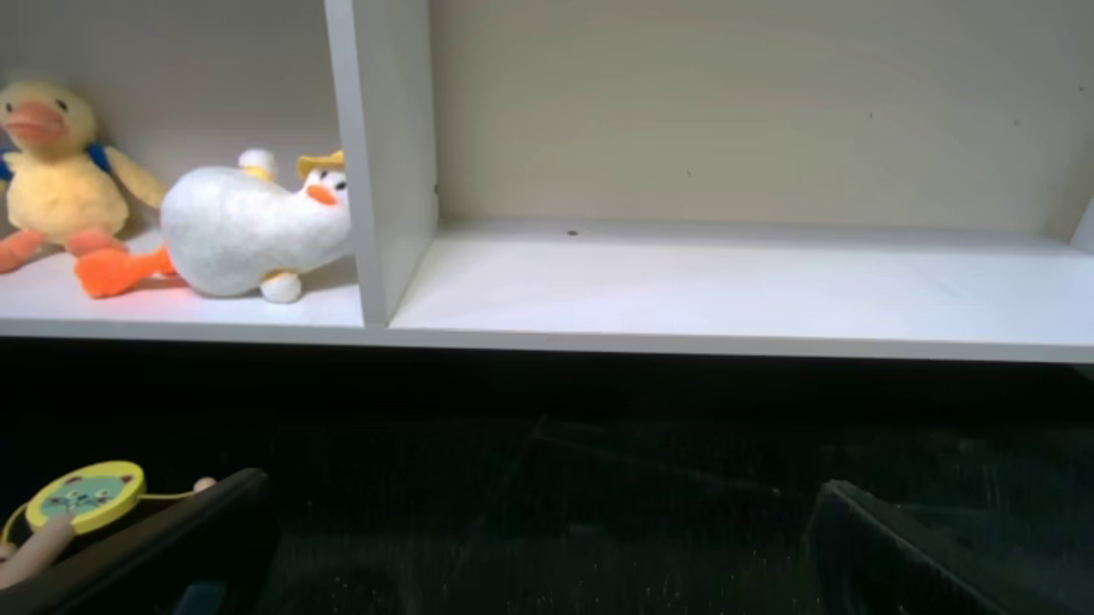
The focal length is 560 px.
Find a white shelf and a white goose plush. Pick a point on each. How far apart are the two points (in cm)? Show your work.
White shelf: at (718, 282), depth ≈ 38.4 cm
White goose plush: at (258, 226), depth ≈ 31.8 cm
Difference in the image plane ≈ 28.4 cm
Depth difference = 38.4 - 31.8 = 6.6 cm
Distance = √(difference in the image plane² + depth difference²) = √(28.4² + 6.6²) = 29.2 cm
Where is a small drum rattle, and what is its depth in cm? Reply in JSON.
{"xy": [77, 501], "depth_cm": 29.1}
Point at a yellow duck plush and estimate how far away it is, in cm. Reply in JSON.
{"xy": [52, 163], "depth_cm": 36.9}
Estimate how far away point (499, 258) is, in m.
0.410
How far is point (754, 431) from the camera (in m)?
0.375
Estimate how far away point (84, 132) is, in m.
0.394
